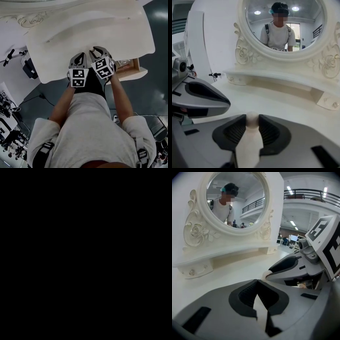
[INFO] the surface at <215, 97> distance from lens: 9 centimeters.
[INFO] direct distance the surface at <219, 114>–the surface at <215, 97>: 3 centimeters.
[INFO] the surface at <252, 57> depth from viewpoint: 33 centimeters.
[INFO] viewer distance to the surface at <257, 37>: 28 centimeters.
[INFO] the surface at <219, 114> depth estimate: 8 centimeters.
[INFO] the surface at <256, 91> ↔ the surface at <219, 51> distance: 58 centimeters.
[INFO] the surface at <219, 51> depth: 48 centimeters.
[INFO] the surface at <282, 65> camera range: 27 centimeters.
